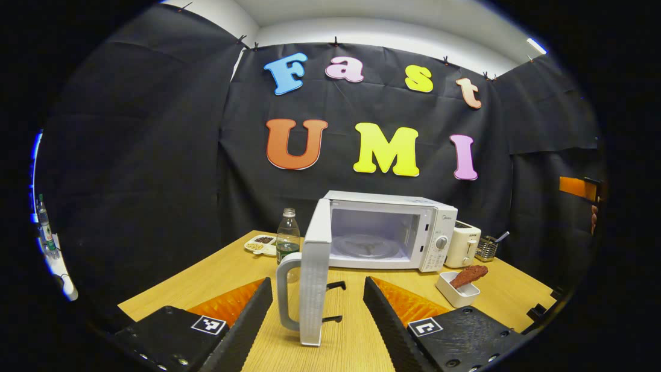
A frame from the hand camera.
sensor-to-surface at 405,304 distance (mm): 96
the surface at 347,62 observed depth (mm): 925
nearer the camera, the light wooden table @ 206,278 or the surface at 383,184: light wooden table @ 206,278
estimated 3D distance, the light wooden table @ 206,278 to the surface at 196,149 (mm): 660
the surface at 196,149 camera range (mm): 723
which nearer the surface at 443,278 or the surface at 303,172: surface at 443,278
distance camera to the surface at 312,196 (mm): 911
